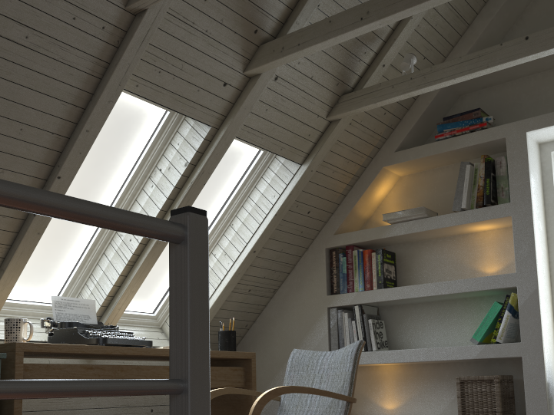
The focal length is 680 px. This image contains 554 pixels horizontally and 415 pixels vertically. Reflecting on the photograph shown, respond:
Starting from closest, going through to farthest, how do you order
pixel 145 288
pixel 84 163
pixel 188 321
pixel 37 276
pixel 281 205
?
pixel 188 321 → pixel 84 163 → pixel 37 276 → pixel 281 205 → pixel 145 288

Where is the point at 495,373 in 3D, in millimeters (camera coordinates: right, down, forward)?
(1075, 810, 3233)

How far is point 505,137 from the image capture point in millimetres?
3255

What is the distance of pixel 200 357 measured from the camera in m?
0.72

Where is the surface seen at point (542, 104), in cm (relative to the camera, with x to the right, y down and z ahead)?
(130, -50, 339)

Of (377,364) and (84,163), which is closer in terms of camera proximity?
(84,163)

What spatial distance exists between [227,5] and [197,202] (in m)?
1.16

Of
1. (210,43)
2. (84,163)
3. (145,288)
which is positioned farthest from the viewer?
(145,288)

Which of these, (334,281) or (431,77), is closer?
(431,77)

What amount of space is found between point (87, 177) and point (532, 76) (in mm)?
2200

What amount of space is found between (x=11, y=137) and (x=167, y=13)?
2.23 ft

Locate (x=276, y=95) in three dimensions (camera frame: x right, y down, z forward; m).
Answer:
(0.00, -0.47, 2.98)

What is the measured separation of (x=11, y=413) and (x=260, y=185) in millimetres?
1687

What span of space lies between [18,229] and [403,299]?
1.87 m

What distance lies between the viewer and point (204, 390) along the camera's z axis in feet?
2.36

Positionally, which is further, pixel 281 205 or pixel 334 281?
pixel 334 281

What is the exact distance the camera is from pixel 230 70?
2.75 metres

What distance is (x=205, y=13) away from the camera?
2531 millimetres

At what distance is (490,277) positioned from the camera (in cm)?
315

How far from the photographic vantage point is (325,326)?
365 centimetres

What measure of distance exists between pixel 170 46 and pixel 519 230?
5.73ft

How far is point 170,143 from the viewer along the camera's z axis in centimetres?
300

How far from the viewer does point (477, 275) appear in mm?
3399
